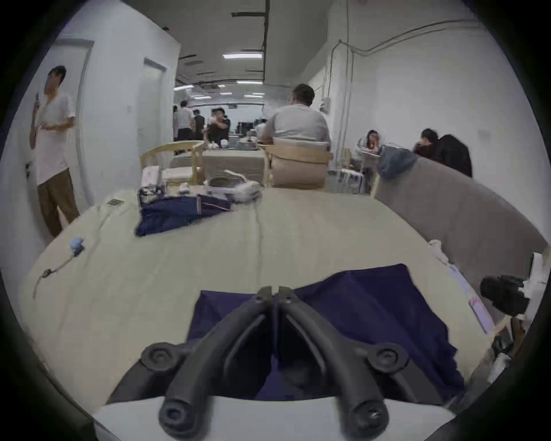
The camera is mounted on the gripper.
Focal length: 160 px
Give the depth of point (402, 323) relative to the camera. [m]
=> 0.259 meters
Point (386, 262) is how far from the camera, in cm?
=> 45.3 centimeters
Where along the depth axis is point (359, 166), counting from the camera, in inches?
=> 99.4 inches
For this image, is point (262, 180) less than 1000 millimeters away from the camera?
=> No
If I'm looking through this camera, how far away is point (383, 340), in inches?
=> 9.1 inches
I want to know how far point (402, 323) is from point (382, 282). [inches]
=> 5.0 inches
